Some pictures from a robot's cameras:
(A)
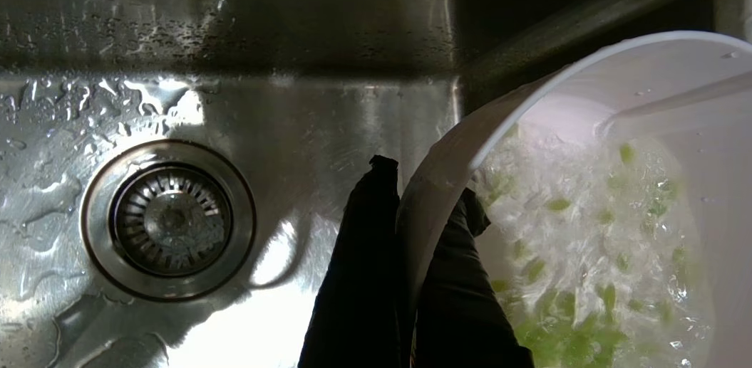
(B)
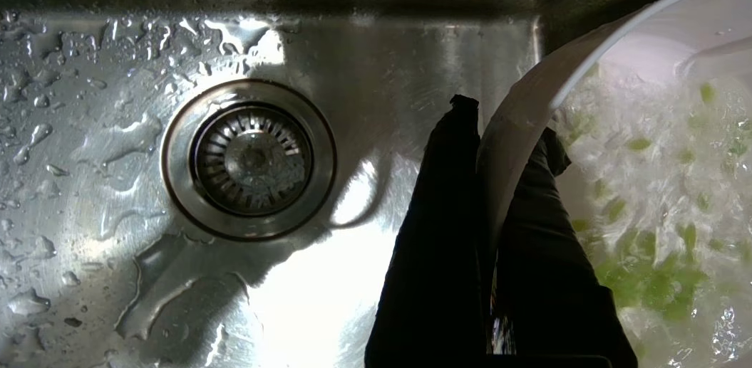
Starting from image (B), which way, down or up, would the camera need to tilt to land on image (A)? up
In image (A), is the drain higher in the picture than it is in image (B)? no
